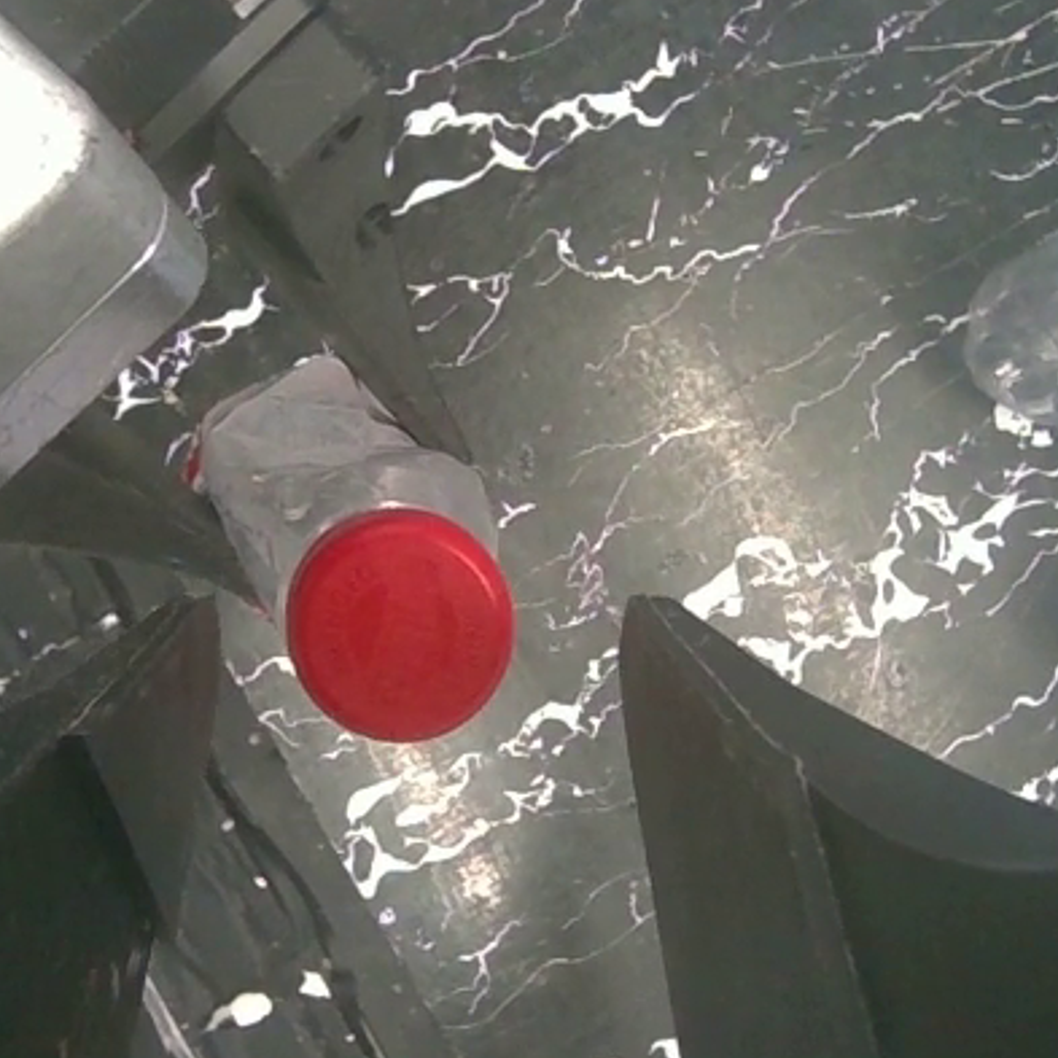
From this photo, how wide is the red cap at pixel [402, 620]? Somewhere near 3.1 cm.
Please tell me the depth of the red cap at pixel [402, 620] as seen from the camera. Approximately 15.8 cm.
